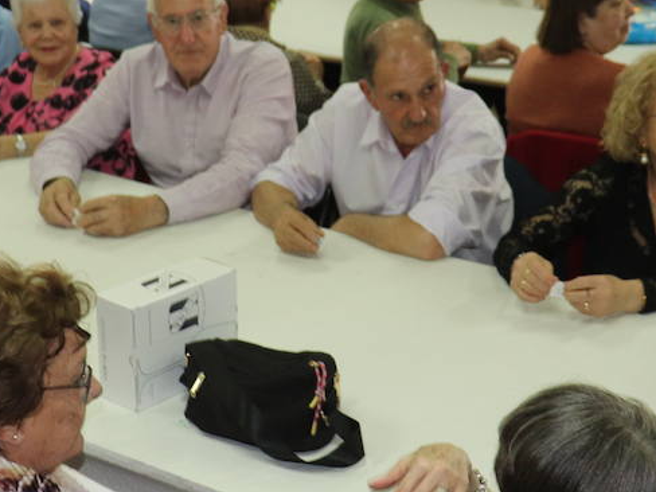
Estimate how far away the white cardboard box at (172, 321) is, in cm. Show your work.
Opposite edges: (164, 269), (163, 401)
True size ≈ 22.5 cm
Size in pixels = sqrt((164 - 163)^2 + (401 - 269)^2) = 132 px
Focal length ≈ 1520 px
Distance = focal length * true size / size in pixels = 1520 * 22.5 / 132 = 259.1 cm
